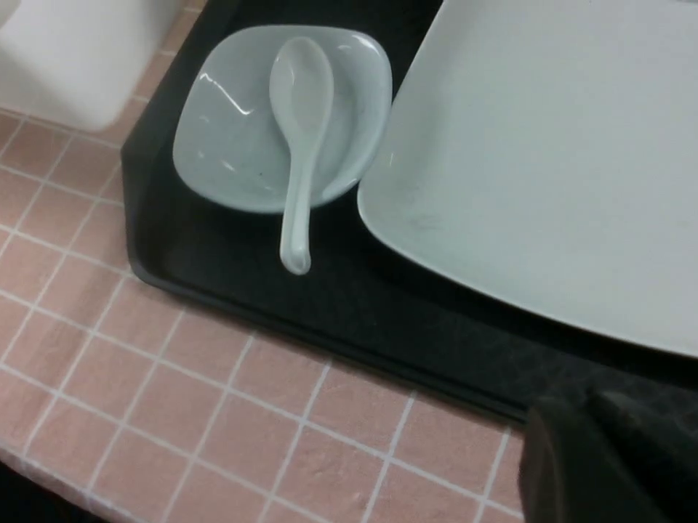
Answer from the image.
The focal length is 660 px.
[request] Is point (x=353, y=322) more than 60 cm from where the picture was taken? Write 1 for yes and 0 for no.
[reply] 0
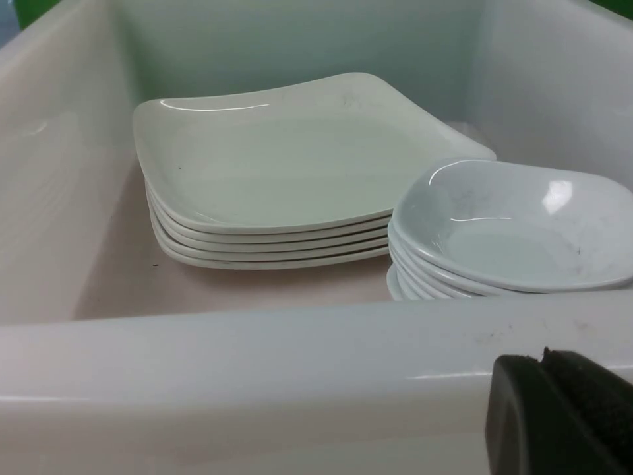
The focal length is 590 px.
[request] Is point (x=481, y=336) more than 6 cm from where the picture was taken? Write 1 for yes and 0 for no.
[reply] 1
